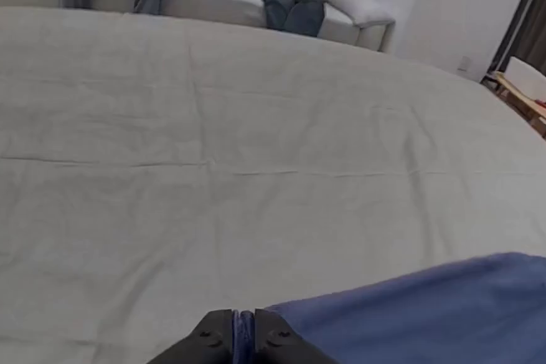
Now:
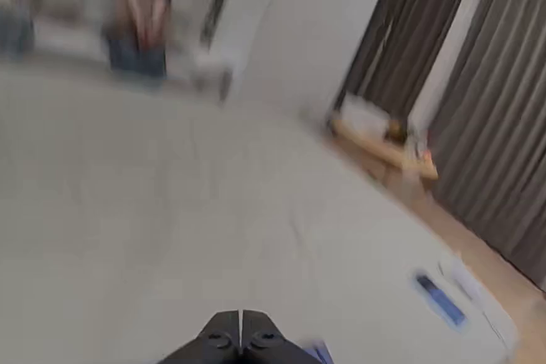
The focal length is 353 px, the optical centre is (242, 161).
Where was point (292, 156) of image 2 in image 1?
[502, 135]
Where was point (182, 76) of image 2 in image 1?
[342, 27]
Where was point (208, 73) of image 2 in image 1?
[369, 24]
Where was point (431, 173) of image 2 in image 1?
out of view
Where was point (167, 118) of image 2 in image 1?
[375, 85]
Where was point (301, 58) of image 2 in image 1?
[466, 11]
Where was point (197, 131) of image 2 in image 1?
[411, 102]
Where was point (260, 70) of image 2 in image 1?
[425, 22]
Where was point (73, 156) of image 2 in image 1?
[310, 146]
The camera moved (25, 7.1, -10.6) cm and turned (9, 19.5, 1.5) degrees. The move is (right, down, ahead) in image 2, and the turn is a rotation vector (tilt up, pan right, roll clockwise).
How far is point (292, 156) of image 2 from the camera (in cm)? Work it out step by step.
Same point in image 1: (502, 135)
Lens distortion: too large to triangulate
Estimated depth ≈ 110.7 cm
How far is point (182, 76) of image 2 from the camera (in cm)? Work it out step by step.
Same point in image 1: (342, 27)
Lens distortion: too large to triangulate
Estimated depth ≈ 210.4 cm
